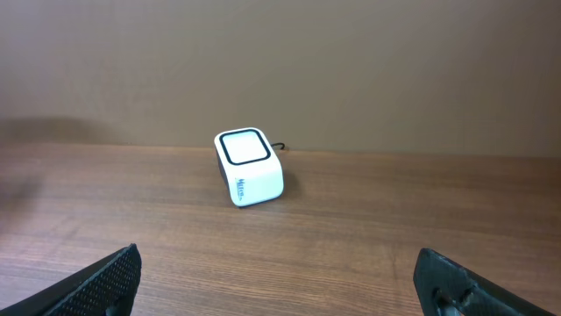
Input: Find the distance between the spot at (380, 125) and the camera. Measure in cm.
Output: 58.6 cm
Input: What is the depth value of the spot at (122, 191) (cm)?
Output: 51.2 cm
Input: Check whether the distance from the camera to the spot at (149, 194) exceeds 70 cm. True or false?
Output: False
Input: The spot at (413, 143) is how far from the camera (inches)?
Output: 23.3 in
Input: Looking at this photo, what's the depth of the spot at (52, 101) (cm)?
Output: 70.3 cm
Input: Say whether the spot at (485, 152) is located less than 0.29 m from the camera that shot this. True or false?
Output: False
